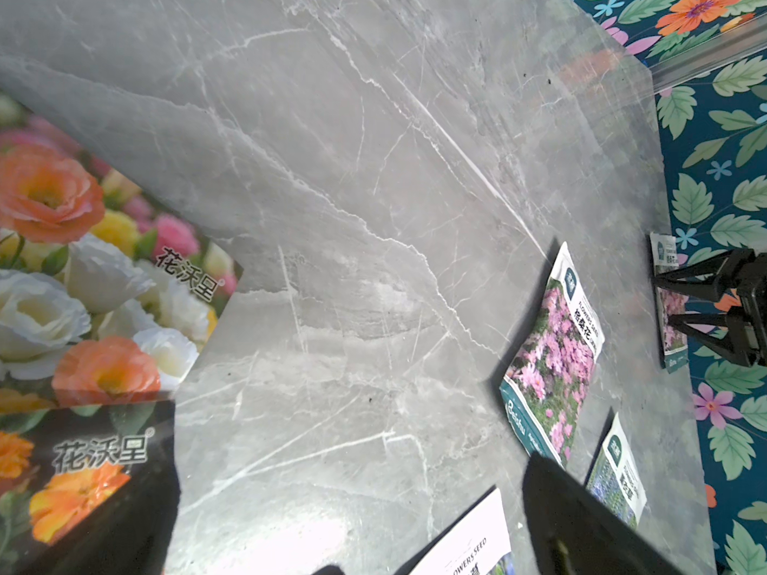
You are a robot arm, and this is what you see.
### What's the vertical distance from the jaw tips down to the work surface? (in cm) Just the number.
8.7

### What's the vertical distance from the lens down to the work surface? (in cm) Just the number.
16.9

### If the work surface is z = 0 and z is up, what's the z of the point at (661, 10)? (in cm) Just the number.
4.7

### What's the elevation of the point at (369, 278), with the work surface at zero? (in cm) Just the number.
0.0

